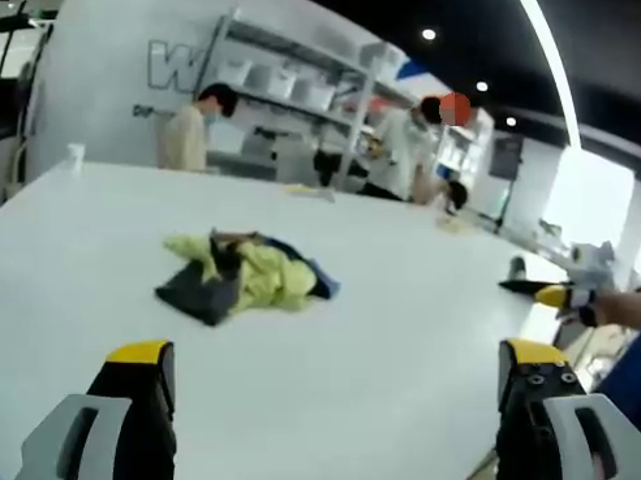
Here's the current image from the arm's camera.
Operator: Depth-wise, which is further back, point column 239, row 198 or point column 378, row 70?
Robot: point column 378, row 70
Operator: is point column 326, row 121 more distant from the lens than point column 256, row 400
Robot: Yes.
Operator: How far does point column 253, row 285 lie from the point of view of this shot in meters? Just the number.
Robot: 0.399
